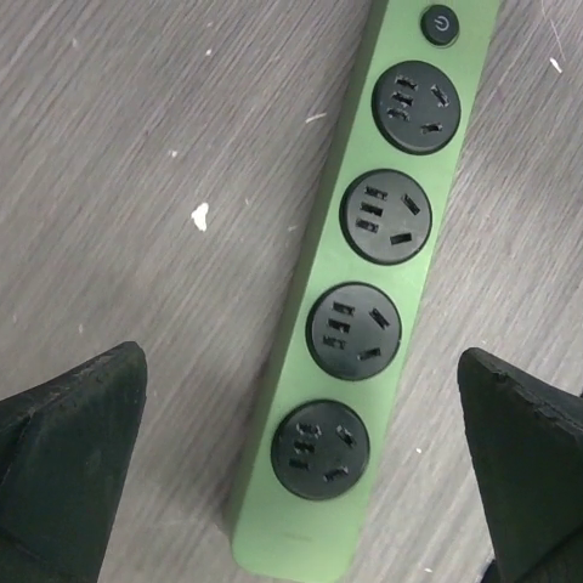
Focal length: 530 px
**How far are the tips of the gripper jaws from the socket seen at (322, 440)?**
5.2 cm

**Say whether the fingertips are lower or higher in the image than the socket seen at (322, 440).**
higher

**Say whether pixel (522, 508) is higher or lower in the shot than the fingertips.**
lower

